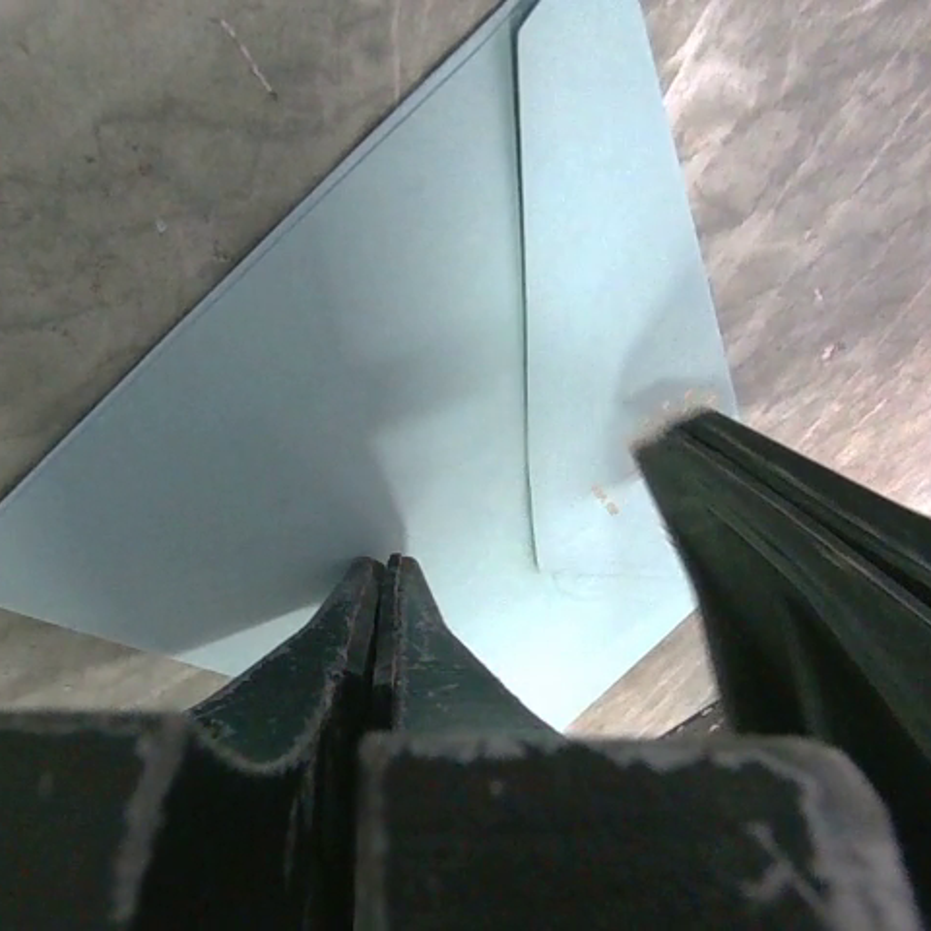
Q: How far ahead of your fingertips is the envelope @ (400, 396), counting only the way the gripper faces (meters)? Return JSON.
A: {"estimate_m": 0.007}
